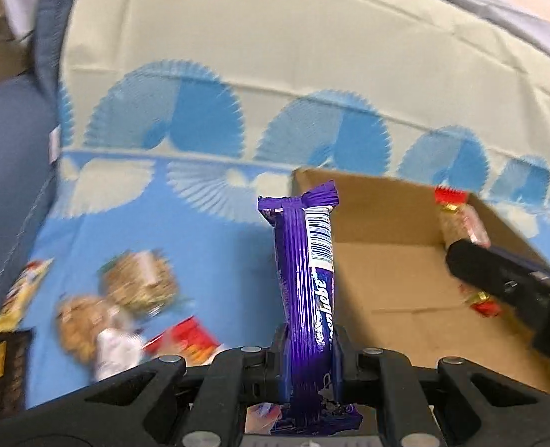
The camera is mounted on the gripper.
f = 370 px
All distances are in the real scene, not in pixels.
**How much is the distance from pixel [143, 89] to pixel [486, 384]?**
61.8 centimetres

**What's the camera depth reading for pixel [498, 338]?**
38.7 centimetres

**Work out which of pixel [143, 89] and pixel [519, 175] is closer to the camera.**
pixel [143, 89]

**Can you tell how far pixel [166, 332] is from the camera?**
35.4 centimetres

